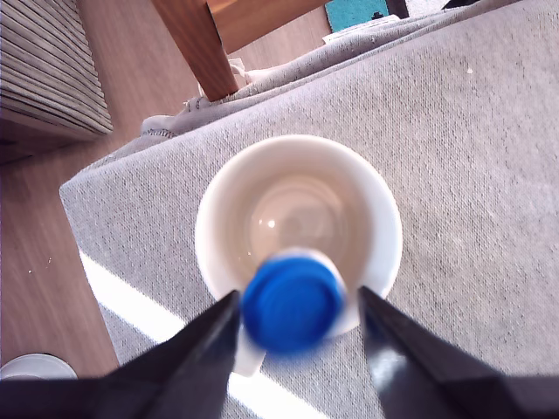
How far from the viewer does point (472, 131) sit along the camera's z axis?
244 mm

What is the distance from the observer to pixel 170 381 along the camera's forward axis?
7.9 cm

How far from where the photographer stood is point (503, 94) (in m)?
0.245

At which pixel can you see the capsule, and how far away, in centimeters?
(293, 303), 12.1 centimeters

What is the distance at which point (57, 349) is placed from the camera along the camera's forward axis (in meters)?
1.002

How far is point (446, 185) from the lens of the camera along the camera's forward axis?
244 millimetres

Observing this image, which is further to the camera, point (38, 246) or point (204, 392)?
point (38, 246)

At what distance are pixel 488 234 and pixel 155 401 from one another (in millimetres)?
230

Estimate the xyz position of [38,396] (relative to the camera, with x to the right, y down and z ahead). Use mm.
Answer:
(-34, 27, 56)

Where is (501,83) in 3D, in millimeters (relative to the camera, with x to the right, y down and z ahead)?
(135, -77, 244)

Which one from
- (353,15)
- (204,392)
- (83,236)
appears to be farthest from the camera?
(353,15)

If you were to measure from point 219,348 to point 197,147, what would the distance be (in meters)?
0.155

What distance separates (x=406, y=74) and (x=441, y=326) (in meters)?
0.156

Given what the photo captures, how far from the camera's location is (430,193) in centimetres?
24.4

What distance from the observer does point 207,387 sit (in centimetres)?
9.8

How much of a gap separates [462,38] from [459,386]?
234 mm

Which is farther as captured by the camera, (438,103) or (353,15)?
(353,15)

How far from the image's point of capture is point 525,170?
0.804ft
